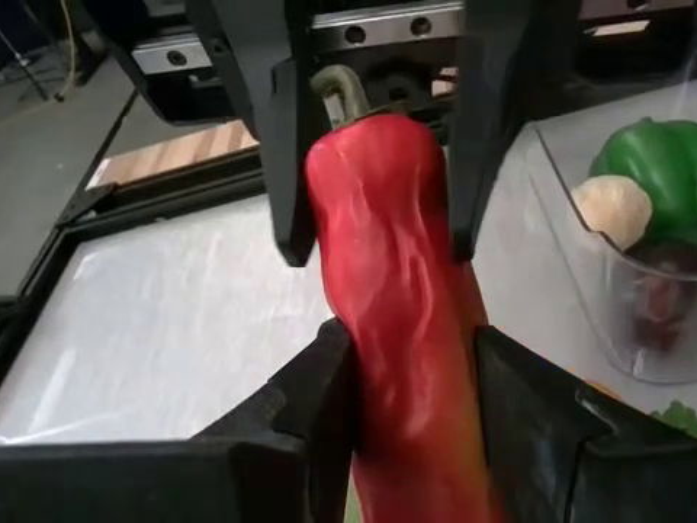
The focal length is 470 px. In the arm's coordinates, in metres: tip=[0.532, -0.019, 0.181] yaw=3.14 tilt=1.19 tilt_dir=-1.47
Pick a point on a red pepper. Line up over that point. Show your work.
Red pepper: at (402, 292)
Spot straight below the gripper: (414, 347)
Error right in the picture ≈ 0.002 m
Error up in the picture ≈ -0.002 m
Picture right, in the arm's axes = (cos(yaw), sin(yaw)) = (cos(3.14), sin(3.14)) = (-1.000, 0.002)
Picture up, in the arm's axes = (-sin(yaw), cos(yaw)) = (-0.002, -1.000)
Move = error right × picture right + error up × picture up = 0.002 × (-1.000, 0.002) + (-0.002) × (-0.002, -1.000) = (-0.002, 0.002) m
New position = tip + move = (0.532, -0.019) + (-0.002, 0.002) = (0.530, -0.017) m
Length of the move = √((-0.002)² + 0.002²) = 0.003 m
Lined up already (within 0.02 m)? 0.003 < 0.02, so yes
